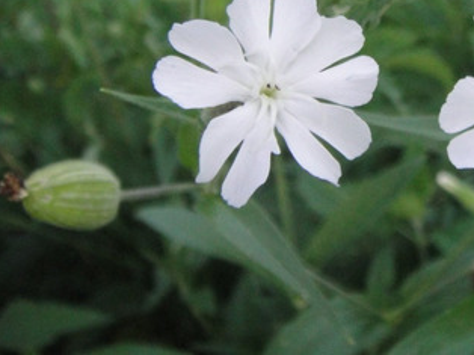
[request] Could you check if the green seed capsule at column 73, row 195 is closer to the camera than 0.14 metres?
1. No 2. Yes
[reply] 1
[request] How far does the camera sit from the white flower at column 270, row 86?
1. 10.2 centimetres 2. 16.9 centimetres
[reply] 2
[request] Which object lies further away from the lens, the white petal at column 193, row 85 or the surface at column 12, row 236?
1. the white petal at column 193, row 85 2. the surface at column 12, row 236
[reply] 2
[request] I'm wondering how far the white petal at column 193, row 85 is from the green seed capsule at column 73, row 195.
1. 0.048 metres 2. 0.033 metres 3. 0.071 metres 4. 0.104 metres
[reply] 2
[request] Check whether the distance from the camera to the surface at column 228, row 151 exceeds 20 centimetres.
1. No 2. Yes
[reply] 1
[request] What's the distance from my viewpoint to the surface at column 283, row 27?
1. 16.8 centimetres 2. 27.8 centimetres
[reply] 1
